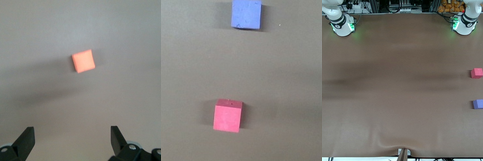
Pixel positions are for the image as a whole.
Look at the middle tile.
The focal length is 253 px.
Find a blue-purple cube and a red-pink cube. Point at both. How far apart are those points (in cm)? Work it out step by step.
Blue-purple cube: at (245, 14), depth ≈ 53.4 cm
Red-pink cube: at (227, 116), depth ≈ 57.9 cm
Difference across the image ≈ 22.7 cm
Depth difference = 57.9 - 53.4 = 4.5 cm
Straight-line distance = √(difference across the image² + depth difference²) = √(22.7² + 4.5²) = 23.1 cm
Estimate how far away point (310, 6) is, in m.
0.584
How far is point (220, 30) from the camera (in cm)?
60.0
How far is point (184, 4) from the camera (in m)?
0.591
